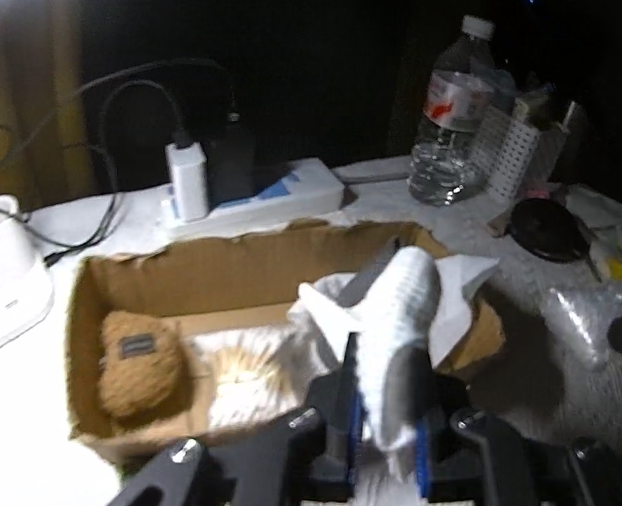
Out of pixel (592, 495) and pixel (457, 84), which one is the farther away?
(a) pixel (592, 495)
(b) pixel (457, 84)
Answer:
b
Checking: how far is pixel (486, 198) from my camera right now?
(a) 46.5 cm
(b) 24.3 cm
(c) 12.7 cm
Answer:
a
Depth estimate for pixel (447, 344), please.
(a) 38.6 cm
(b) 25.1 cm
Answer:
b
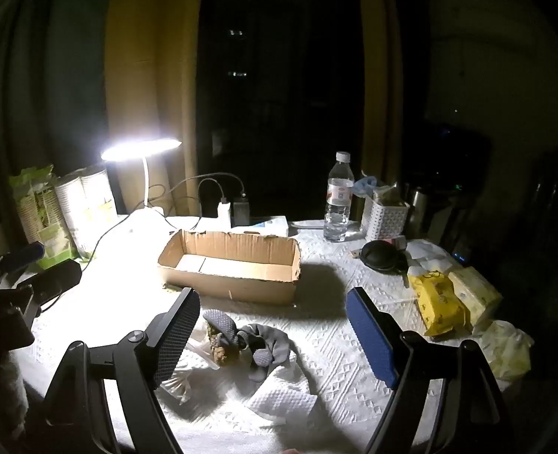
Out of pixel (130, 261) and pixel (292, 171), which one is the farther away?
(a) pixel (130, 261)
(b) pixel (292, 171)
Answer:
b
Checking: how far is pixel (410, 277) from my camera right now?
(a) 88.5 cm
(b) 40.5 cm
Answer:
b
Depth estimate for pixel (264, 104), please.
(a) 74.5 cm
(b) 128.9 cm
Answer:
a
